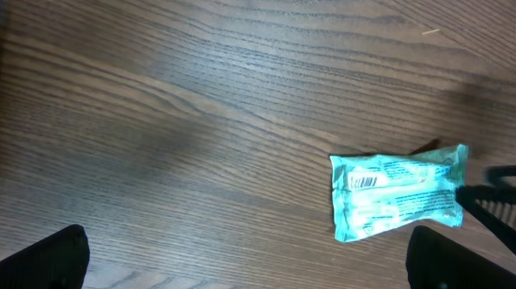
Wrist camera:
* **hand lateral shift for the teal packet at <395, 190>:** right by 14.7cm
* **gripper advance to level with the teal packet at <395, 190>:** 16.9cm
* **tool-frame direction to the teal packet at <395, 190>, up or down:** down
